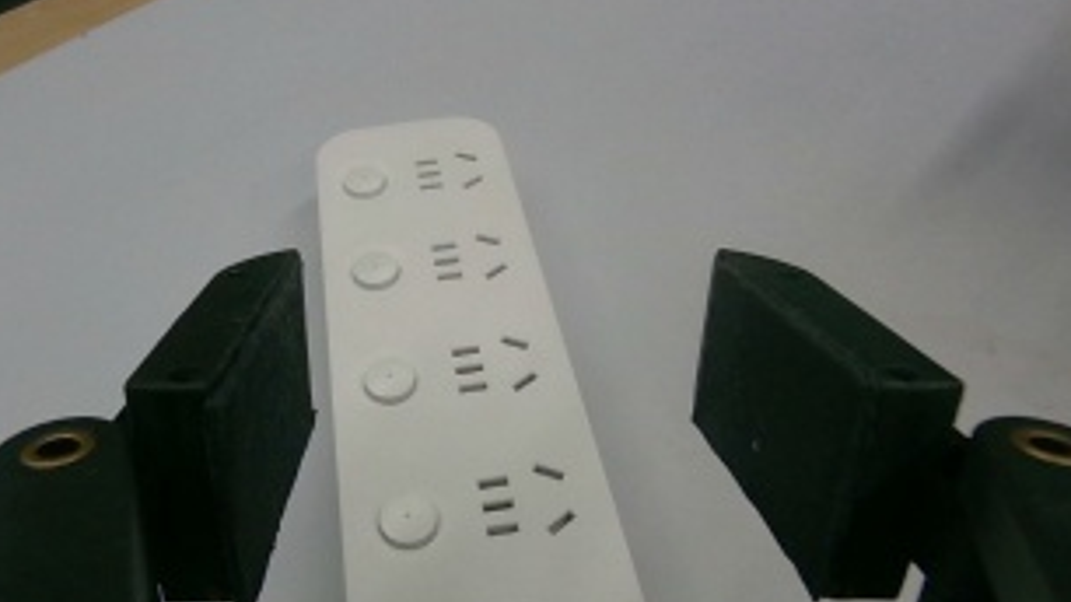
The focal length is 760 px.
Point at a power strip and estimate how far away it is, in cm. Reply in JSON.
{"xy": [495, 593], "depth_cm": 17.5}
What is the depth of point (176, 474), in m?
0.077
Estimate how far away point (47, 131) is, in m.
0.342
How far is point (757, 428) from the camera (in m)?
0.096
